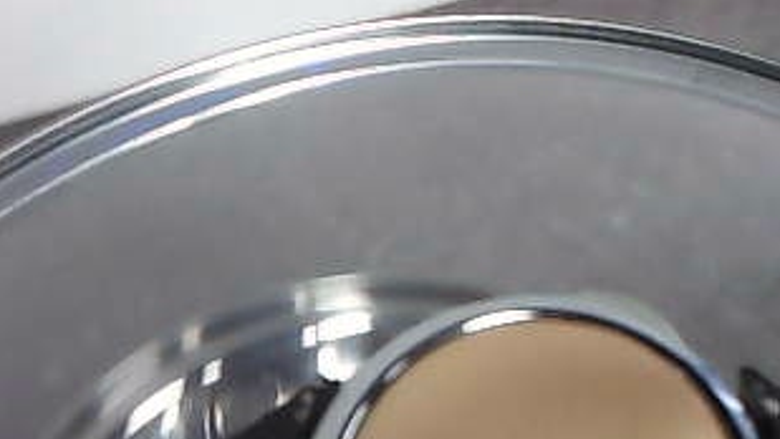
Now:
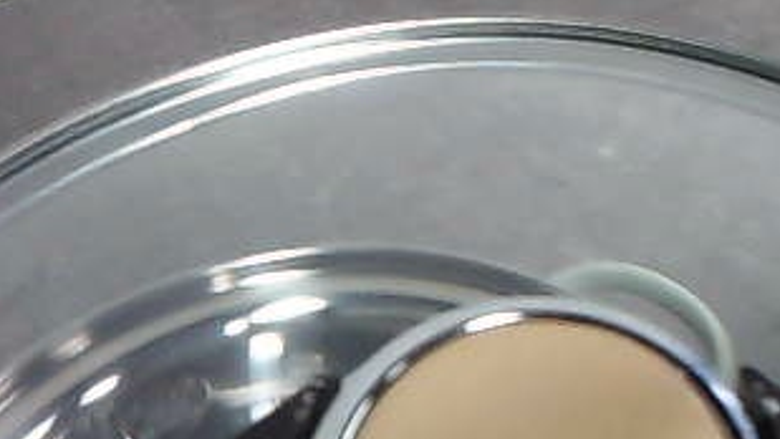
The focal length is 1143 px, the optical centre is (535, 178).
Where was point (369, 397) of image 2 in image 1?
moved
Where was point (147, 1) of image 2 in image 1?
hidden
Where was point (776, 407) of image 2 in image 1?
on the gripper
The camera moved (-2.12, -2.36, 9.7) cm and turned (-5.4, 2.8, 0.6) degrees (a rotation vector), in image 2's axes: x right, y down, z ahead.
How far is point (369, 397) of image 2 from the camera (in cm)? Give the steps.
Same point in image 1: it moved, so can't triangulate
Depth by eye ≈ 10.8 cm
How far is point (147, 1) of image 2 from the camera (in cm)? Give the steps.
Same point in image 1: hidden, so can't triangulate
Depth by eye ≈ 68.4 cm
